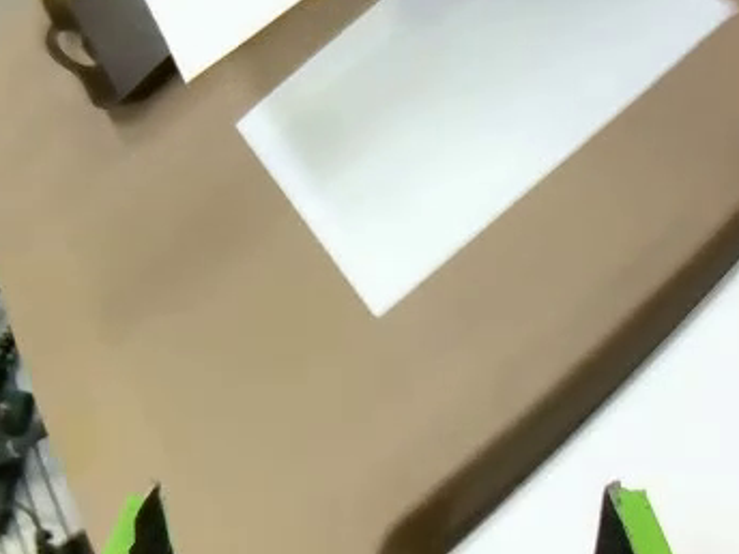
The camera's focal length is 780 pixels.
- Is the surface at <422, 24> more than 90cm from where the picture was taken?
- No.
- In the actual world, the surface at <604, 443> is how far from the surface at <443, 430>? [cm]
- The 3D distance between the surface at <604, 443> and the surface at <443, 430> comes to 8.8cm.
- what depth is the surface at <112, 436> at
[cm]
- The surface at <112, 436> sits 50.6cm from the camera.
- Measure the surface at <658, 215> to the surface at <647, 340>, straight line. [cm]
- The distance separating the surface at <658, 215> and the surface at <647, 340> is roughly 7.3cm.
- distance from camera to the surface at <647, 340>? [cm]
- Seen from the camera, the surface at <647, 340> lies at a depth of 35.4cm.
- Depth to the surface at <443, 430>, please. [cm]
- The surface at <443, 430> appears at a camera distance of 39.9cm.
